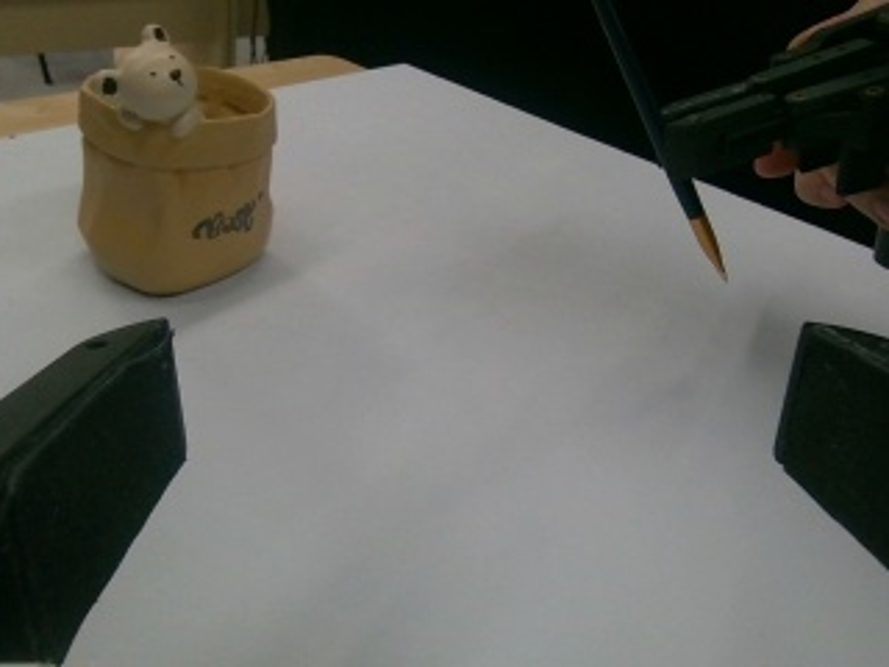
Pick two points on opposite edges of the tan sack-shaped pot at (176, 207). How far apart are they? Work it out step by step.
True size ≈ 7.4 cm
Edges: (84, 180), (268, 180)
Size in pixels = 268 - 84 = 184 px
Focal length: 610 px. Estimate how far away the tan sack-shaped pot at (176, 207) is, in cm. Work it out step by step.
Depth = focal length * true size / size in pixels = 610 * 7.4 / 184 = 24.5 cm
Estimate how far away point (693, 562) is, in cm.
21.0
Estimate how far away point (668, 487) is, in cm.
23.4
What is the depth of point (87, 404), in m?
0.07
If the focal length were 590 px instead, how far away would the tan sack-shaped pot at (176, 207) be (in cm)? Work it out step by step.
Depth = focal length * true size / size in pixels = 590 * 7.4 / 184 = 23.7 cm
